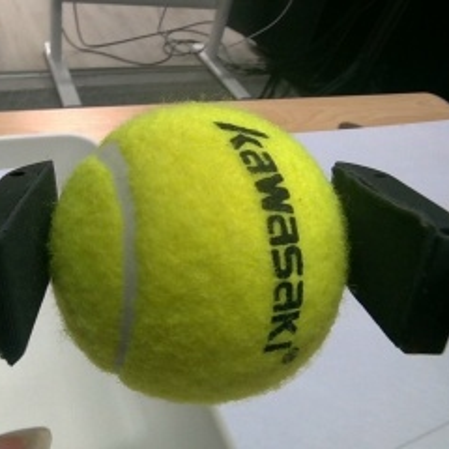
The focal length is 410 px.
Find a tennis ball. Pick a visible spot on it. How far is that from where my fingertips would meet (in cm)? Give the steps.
Where the fingertips would meet: pixel (184, 207), depth ≈ 10.8 cm
Tennis ball: pixel (197, 232), depth ≈ 7.5 cm
Forward = object depth - fingertip depth = 7.5 - 10.8 = -3.3 cm
Right of the fingertips ≈ 0.1 cm
Down from the fingertips ≈ 0.6 cm
Distance = √(forward² + right² + down²) = √((-3.3)² + 0.1² + 0.6²) = 3.4 cm
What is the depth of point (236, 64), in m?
2.192
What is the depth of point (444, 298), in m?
0.079
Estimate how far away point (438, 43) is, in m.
1.377
